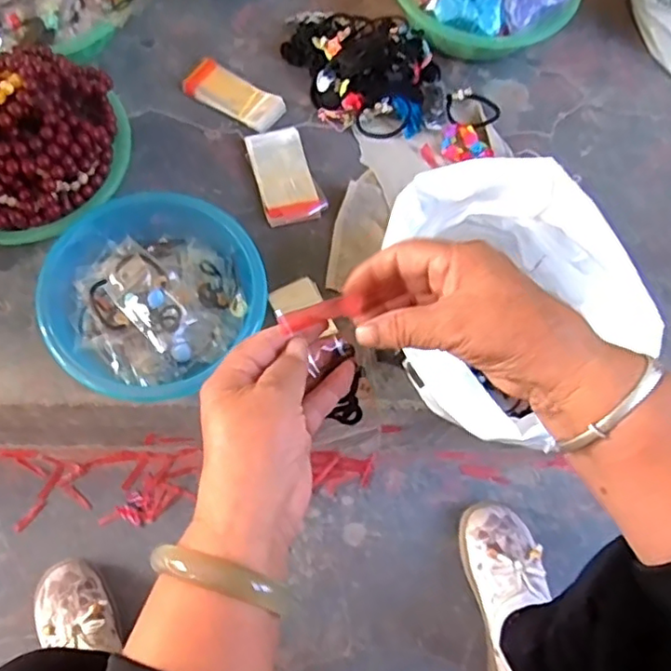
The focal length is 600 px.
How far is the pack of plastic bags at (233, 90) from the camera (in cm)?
76.6
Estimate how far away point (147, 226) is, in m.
0.60
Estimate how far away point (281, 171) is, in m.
0.71
